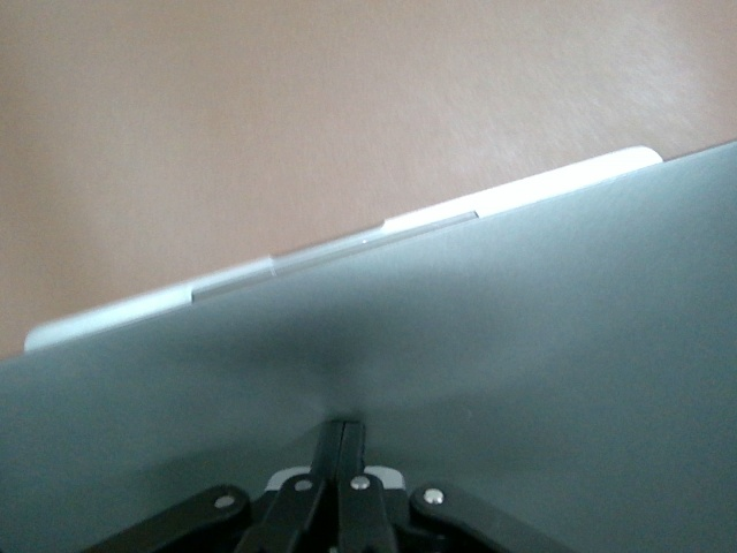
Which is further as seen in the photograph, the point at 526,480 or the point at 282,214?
the point at 282,214

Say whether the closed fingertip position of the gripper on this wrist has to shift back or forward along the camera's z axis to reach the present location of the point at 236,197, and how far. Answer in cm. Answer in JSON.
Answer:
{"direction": "forward", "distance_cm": 3.9}

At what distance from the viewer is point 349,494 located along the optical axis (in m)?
0.110

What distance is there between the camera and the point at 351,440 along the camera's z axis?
0.477 ft

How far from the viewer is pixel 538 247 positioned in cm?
14.9

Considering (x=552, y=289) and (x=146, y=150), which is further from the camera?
(x=146, y=150)

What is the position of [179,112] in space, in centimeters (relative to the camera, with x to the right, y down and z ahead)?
(-8.8, -7.7, 20.1)

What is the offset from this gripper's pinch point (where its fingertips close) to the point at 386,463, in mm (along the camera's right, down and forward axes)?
(15, 3, -5)

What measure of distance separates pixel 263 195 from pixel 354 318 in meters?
0.084

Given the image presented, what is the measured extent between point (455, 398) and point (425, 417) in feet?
0.041

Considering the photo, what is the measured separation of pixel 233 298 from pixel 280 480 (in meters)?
0.062

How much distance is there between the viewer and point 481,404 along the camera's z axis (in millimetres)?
155

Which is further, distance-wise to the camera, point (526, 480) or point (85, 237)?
point (85, 237)

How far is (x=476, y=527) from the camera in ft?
0.320

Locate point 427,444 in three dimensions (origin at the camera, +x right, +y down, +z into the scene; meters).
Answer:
(0.020, 0.058, 0.158)

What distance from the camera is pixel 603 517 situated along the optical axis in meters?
0.160

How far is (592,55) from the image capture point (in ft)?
0.636

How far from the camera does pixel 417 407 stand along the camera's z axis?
0.156 m

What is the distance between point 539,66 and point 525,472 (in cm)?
16.8

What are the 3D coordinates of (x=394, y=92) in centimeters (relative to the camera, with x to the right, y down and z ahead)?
(1.0, -8.4, 19.8)

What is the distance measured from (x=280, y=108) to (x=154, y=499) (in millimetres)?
168

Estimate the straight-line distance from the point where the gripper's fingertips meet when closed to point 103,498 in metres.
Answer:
0.093

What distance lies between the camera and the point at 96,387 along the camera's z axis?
0.161 meters

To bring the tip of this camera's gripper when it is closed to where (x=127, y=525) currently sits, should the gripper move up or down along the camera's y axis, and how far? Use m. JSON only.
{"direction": "down", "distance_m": 0.031}

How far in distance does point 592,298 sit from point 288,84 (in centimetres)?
15.4
